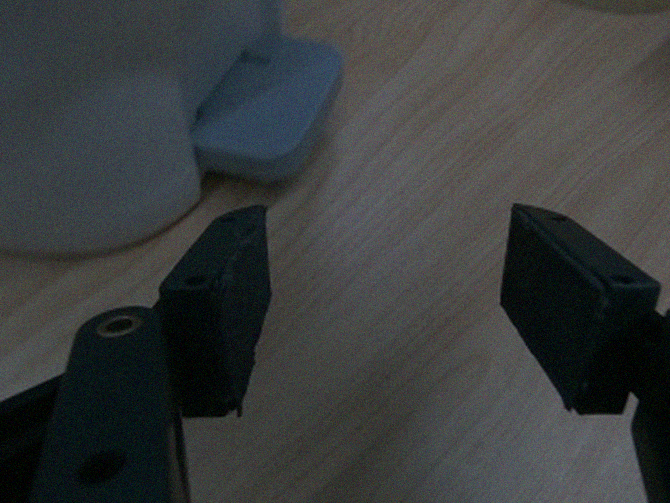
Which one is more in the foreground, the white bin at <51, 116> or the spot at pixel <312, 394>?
The white bin at <51, 116>
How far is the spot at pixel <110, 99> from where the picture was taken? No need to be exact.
5 inches
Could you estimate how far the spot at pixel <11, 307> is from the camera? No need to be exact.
6 inches
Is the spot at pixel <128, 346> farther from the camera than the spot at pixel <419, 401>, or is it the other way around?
The spot at pixel <419, 401>
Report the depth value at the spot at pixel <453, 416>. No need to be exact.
5 inches
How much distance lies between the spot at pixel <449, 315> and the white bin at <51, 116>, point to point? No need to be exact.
5 inches
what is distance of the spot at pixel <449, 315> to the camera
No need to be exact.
6 inches
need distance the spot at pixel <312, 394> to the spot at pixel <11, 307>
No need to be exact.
4 inches
